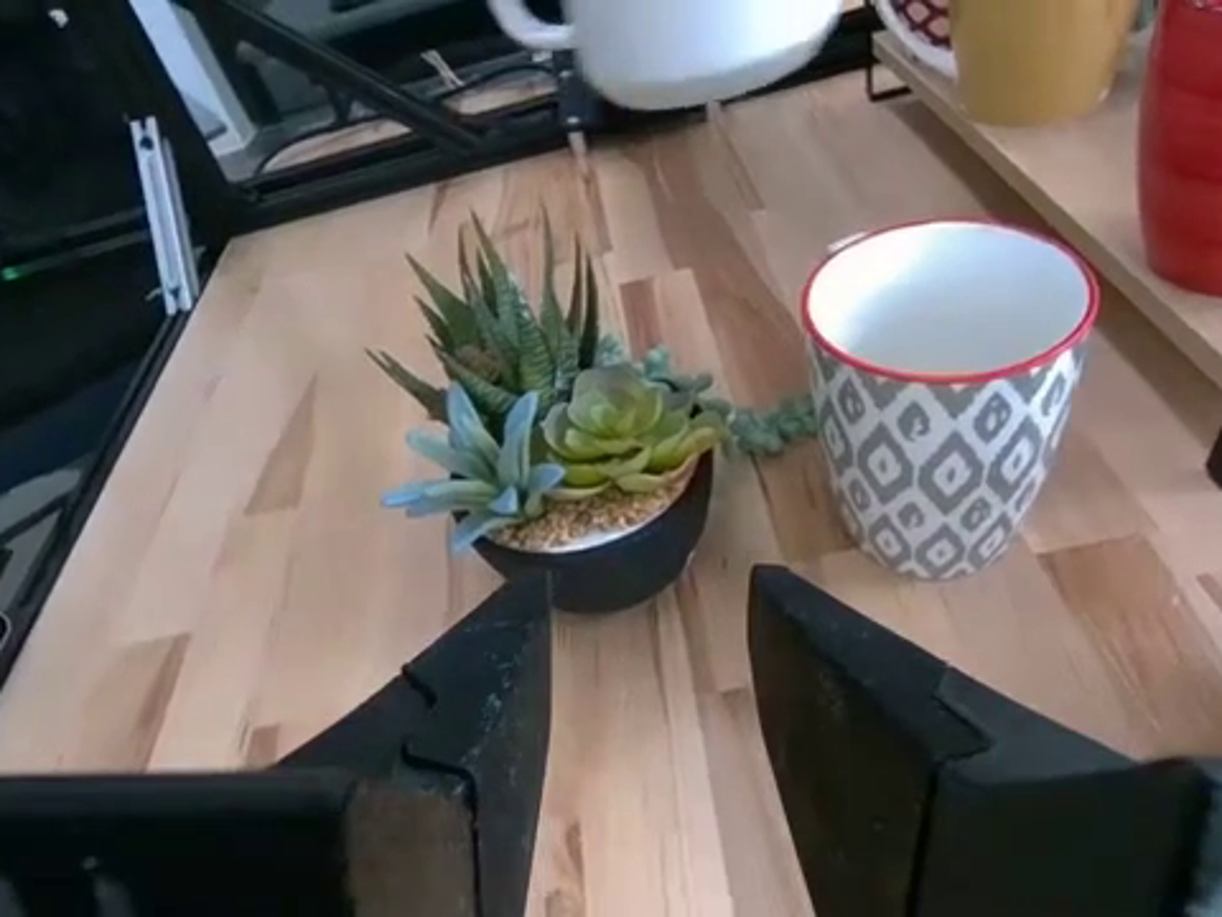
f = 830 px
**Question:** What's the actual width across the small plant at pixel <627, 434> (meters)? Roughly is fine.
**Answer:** 0.06 m

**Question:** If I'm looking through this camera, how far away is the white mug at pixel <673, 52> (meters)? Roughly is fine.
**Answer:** 0.28 m

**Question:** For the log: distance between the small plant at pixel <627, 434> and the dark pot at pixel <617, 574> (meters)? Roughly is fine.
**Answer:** 0.05 m

